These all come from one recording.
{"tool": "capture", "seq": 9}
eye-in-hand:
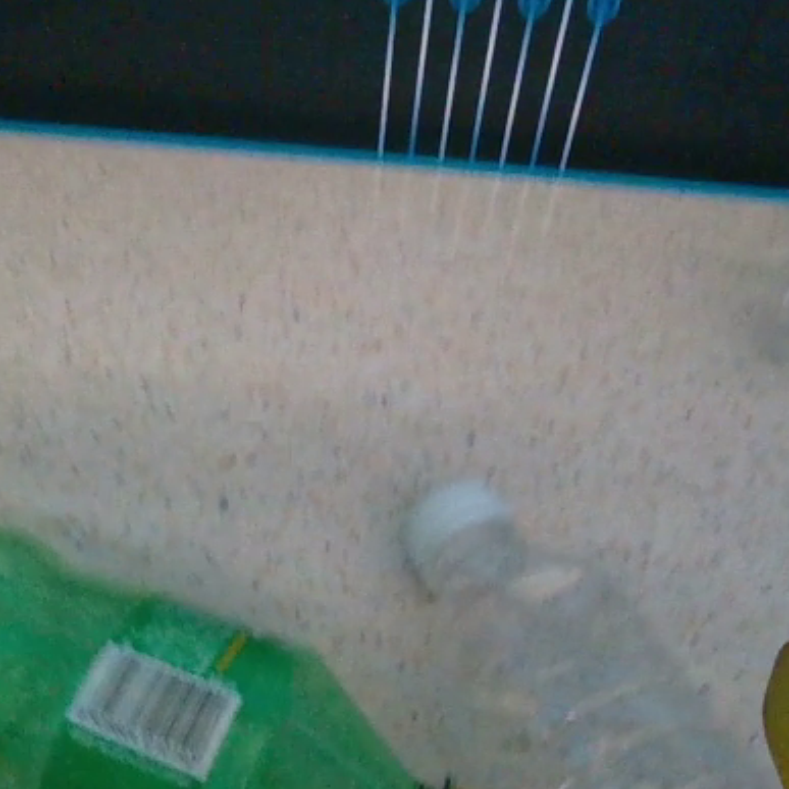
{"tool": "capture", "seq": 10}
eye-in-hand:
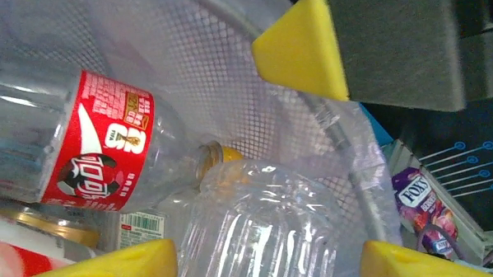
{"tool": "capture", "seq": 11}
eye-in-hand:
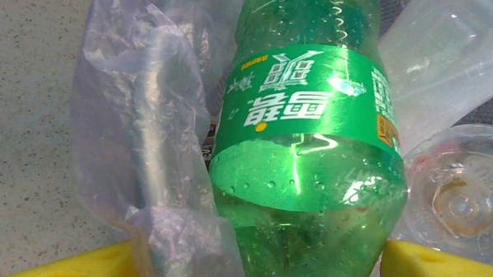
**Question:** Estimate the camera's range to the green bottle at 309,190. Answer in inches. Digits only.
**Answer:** 3.6

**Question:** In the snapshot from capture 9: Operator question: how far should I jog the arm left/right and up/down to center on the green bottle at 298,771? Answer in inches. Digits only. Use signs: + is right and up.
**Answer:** -0.6, -2.7

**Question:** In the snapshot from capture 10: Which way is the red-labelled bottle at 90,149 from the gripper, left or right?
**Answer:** left

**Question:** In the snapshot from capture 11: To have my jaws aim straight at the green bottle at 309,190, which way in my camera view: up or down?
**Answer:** up

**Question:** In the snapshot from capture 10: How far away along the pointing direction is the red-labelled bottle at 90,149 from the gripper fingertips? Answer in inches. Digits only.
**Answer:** 1.4

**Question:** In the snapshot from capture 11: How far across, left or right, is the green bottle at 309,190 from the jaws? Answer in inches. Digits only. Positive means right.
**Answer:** 0.5

